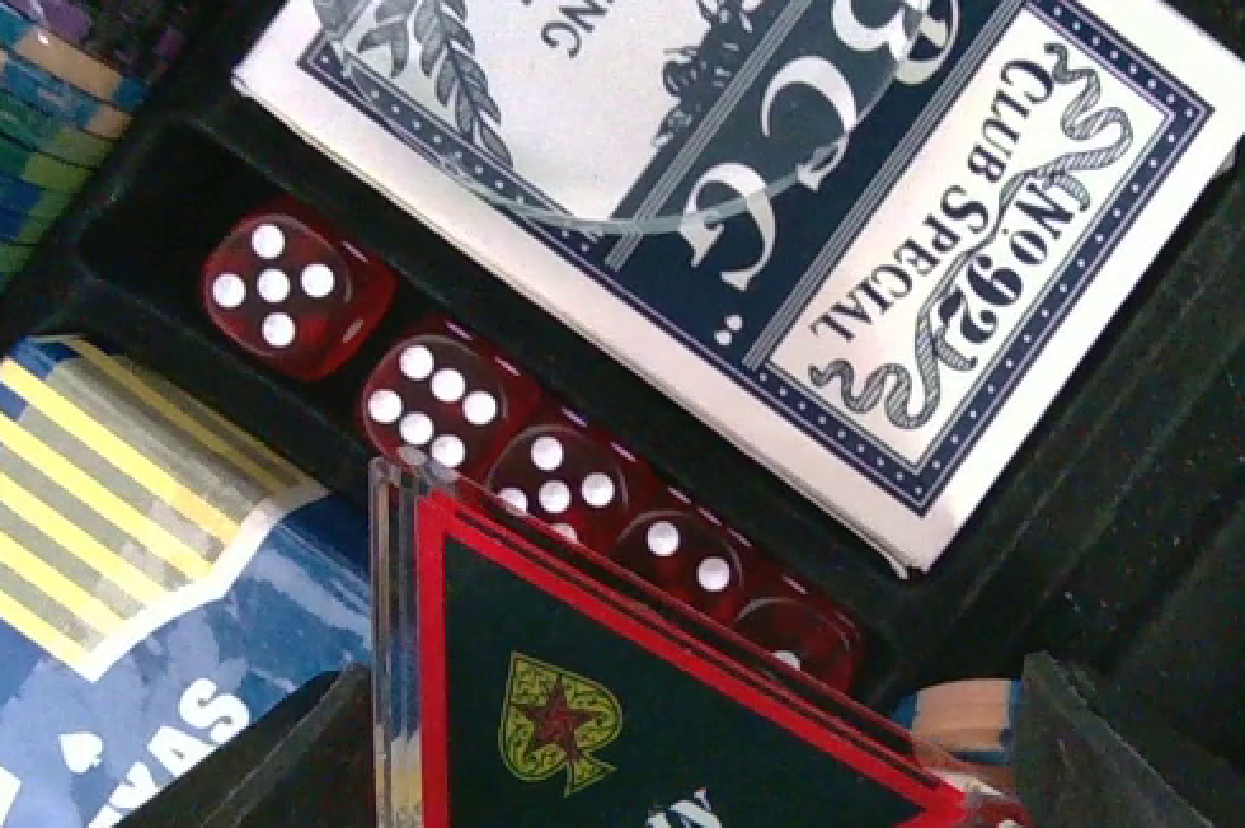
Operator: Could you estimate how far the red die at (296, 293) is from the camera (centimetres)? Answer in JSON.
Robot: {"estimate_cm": 10.9}
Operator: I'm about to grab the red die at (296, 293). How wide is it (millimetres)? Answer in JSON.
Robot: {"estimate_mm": 18}
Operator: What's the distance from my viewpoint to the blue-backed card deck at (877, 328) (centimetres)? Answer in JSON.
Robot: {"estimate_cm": 10.4}
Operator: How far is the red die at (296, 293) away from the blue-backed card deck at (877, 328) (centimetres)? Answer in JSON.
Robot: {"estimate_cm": 6.3}
